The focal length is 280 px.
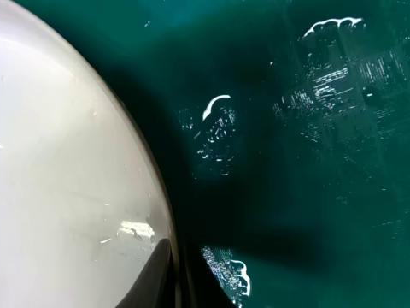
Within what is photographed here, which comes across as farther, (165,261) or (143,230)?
(143,230)

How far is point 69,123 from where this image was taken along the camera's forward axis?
0.313 feet

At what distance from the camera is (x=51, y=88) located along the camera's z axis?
0.311 ft

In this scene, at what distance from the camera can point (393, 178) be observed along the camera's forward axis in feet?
0.293

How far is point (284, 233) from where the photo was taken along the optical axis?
98mm

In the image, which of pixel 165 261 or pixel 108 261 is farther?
pixel 108 261

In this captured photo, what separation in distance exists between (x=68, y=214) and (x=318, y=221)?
0.090 meters

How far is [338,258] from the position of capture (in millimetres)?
97

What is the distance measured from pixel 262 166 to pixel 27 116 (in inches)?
3.47

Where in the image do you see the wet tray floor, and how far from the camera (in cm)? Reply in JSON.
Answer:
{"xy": [315, 171], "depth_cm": 9.2}

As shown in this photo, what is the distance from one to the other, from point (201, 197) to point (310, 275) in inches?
1.81

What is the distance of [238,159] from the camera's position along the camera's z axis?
0.312 feet

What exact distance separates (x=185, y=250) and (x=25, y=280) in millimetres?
84

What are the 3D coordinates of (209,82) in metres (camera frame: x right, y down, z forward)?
(0.001, -0.023, 0.092)

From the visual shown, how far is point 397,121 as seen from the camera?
0.282ft

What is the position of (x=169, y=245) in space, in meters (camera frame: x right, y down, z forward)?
(-0.011, 0.029, 0.087)

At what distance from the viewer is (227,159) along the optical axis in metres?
0.096
